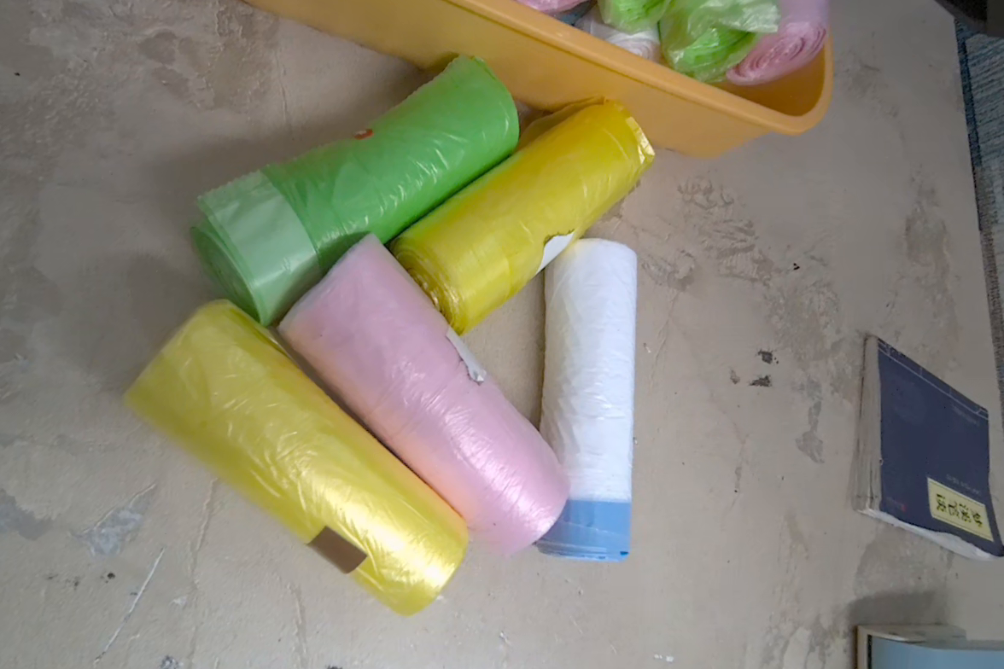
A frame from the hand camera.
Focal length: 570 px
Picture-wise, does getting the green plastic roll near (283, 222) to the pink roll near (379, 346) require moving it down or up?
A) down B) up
A
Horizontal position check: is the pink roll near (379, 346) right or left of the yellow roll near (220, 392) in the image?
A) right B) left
A
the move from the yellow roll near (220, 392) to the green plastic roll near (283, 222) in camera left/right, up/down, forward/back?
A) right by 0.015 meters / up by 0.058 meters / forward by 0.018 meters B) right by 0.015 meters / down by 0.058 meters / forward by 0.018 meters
A
